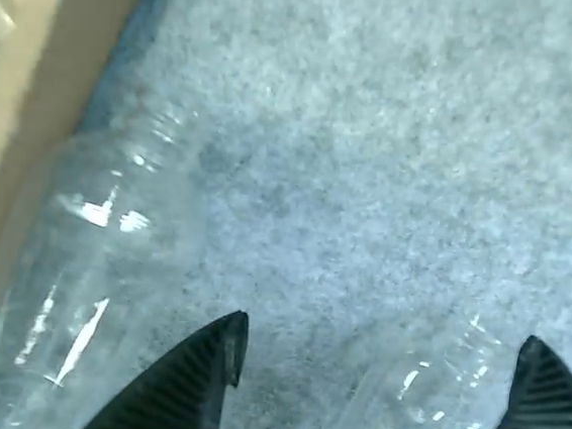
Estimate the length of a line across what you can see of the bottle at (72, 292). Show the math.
True size ≈ 4.4 cm
Edge pixels: (16, 268), (153, 328)
Apparent size = √((153 - 16)² + (328 - 268)²) = 150 px
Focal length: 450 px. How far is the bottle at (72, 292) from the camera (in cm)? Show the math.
Depth = focal length × true size / apparent size = 450 × 4.4 / 150 = 13.2 cm
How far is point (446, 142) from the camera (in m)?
0.123
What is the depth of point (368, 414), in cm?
15.9
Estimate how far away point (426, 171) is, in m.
0.126
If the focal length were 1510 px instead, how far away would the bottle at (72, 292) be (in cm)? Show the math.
Depth = focal length × true size / apparent size = 1510 × 4.4 / 150 = 44.3 cm
